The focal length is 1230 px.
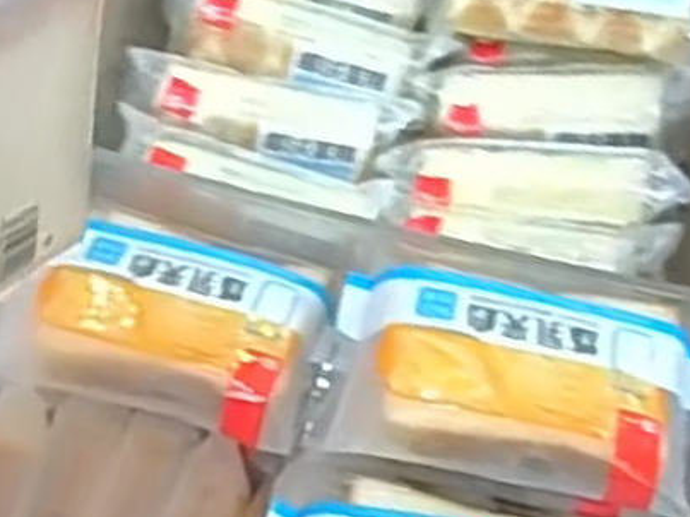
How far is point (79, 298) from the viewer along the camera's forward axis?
48.6 cm

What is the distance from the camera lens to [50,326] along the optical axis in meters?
0.48

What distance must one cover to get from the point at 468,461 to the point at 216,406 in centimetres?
10.0

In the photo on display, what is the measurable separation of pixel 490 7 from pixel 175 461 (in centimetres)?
26.9

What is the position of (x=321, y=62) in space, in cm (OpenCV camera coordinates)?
(-1.2, -9.7, 61.8)

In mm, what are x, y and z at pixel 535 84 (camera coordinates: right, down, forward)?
(93, -85, 618)

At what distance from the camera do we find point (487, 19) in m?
0.61

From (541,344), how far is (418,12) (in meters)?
0.23

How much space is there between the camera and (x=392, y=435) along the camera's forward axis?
1.452 feet

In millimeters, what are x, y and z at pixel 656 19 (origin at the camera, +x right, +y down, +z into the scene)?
(144, -110, 589)

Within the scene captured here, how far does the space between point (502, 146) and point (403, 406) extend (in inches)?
7.84

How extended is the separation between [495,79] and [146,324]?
235mm

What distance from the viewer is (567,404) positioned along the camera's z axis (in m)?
0.45

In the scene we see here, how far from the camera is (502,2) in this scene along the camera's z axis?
600mm

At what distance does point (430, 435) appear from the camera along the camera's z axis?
0.44 metres

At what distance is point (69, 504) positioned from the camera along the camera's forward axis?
0.47 metres

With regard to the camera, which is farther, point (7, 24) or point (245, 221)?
point (245, 221)

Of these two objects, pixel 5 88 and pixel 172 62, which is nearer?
pixel 5 88

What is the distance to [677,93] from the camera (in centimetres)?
59.9

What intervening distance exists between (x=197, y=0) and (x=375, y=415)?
259 mm
